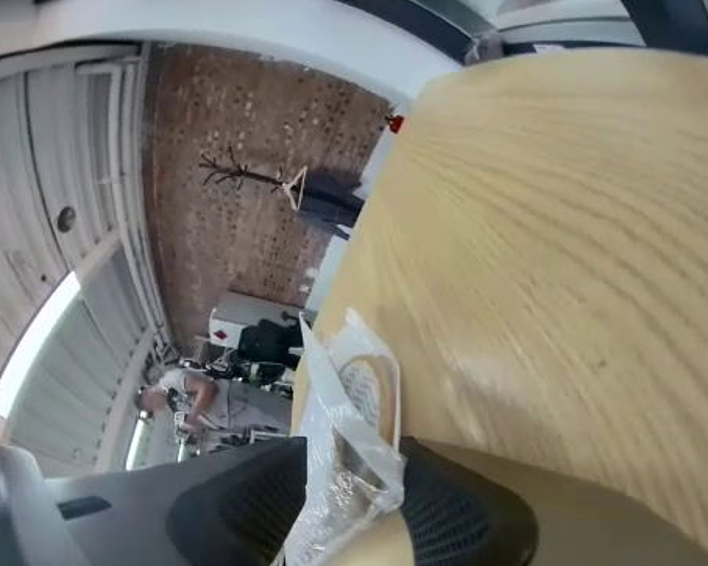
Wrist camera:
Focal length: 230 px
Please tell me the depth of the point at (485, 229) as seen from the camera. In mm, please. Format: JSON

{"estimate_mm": 112}

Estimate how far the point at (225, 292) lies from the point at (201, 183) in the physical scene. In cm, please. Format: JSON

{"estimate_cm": 147.8}

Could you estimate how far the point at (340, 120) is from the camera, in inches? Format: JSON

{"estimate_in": 76.4}

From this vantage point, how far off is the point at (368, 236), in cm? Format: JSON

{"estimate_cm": 29.1}

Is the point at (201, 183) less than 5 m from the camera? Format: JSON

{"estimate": true}

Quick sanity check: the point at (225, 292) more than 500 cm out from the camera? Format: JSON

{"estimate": false}

